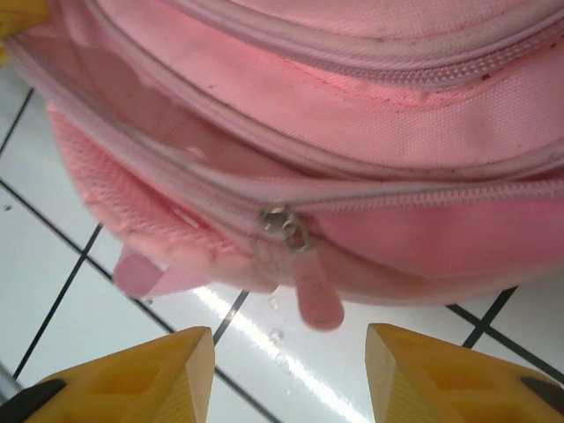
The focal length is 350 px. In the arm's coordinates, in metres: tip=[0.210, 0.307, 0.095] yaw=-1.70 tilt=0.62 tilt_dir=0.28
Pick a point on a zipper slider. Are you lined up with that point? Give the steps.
Zipper slider: pixel (284, 220)
Where the gripper would land if it went straight down: (303, 329)
Offset right in the picture ~ -0.001 m
Offset up in the picture ~ 0.033 m
Picture right, in the arm's axes = (cos(yaw), sin(yaw)) = (cos(-1.70), sin(-1.70)) = (-0.129, -0.992)
Picture up, in the arm's axes = (-sin(yaw), cos(yaw)) = (0.992, -0.129)
Move = offset right * picture right + offset up * picture up = -0.001 * (-0.129, -0.992) + 0.033 * (0.992, -0.129) = (0.033, -0.003) m
New position = tip + move = (0.210, 0.307) + (0.033, -0.003) = (0.243, 0.304) m
Distance to move = sqrt(0.033**2 + (-0.003)**2) = 0.033 m
Lined up (within 0.02 m)? 0.033 >= 0.02, so no
